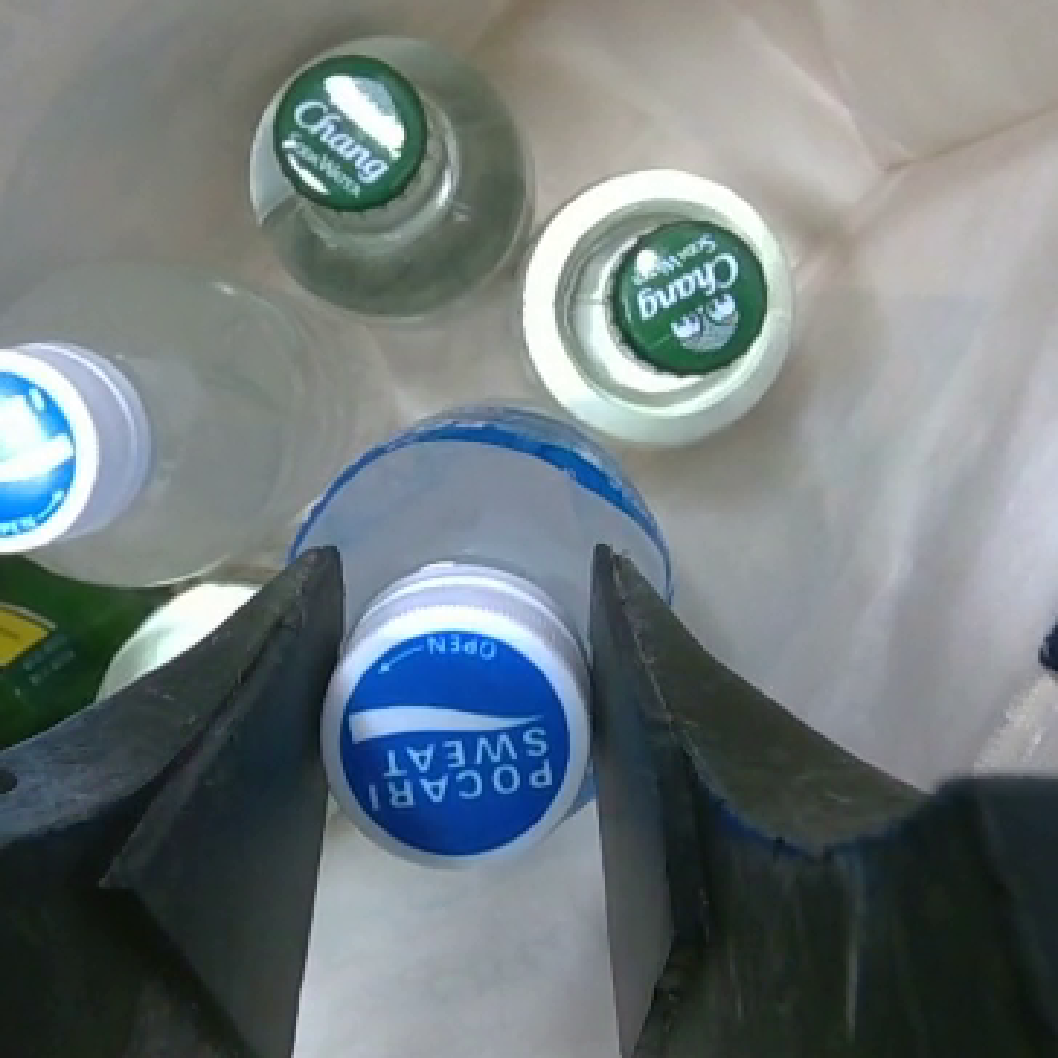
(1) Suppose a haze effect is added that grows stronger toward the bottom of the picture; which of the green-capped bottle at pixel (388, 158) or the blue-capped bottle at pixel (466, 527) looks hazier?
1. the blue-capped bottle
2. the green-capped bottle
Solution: 1.
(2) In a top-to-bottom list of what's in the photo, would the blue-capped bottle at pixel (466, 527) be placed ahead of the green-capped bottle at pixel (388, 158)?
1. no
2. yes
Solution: 1.
